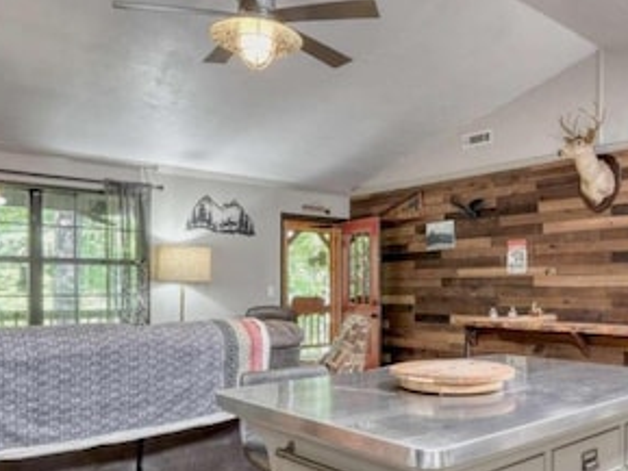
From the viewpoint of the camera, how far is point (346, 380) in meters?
1.99

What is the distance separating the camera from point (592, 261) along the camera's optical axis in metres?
4.37

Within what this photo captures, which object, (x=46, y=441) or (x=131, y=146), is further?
(x=131, y=146)

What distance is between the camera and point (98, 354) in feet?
9.29

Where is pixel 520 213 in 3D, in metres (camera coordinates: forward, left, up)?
(5.06, -1.83, 0.19)

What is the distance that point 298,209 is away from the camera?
739 centimetres

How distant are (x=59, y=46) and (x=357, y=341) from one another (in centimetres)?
281

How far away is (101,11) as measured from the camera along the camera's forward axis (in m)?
4.18

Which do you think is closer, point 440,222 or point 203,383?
point 203,383

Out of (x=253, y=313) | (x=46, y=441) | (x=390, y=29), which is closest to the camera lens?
(x=46, y=441)

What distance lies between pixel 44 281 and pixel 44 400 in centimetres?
351

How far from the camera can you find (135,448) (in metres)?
2.99

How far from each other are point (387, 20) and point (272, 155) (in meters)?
2.41

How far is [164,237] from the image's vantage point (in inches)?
257

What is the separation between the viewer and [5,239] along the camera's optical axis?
5.81 metres

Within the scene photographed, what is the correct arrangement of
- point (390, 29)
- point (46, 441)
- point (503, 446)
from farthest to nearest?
point (390, 29) → point (46, 441) → point (503, 446)

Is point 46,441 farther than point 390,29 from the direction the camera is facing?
No

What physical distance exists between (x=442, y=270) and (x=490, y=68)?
2.00 m

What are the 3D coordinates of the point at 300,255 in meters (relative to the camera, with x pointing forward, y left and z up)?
(7.58, 0.11, -0.27)

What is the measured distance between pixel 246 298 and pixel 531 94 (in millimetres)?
3801

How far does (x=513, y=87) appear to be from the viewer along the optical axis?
5.21 metres

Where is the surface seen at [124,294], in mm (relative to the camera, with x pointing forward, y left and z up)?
(6155, 1749, -594)

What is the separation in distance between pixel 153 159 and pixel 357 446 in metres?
5.42
